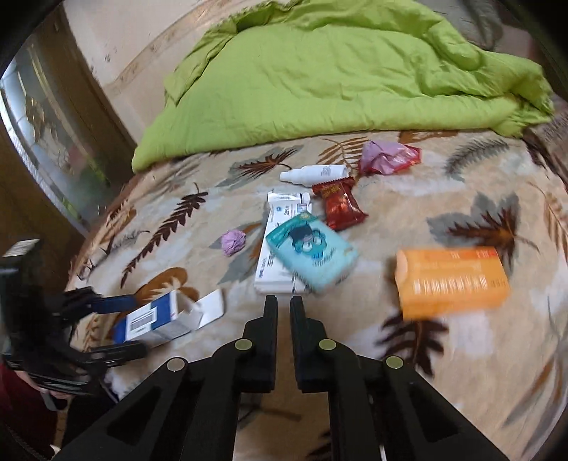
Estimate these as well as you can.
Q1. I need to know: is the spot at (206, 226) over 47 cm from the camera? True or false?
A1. False.

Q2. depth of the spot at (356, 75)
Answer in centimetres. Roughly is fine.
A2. 34 cm.

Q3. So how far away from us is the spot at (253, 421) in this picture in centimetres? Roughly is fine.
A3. 12 cm.

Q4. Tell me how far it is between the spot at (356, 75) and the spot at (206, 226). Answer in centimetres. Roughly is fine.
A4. 44 cm.

